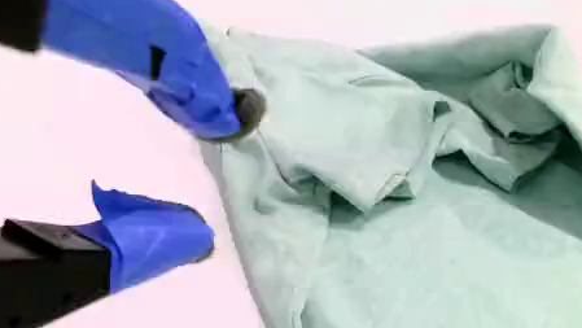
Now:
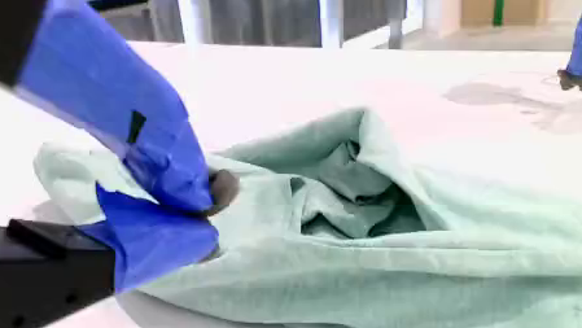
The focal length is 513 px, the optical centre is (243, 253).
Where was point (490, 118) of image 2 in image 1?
out of view
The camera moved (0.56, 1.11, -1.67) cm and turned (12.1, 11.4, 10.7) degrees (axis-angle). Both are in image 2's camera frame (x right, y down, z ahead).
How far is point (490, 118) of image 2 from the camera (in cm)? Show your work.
Match in image 1: out of view, so can't triangulate
Depth ~ 27.3 cm
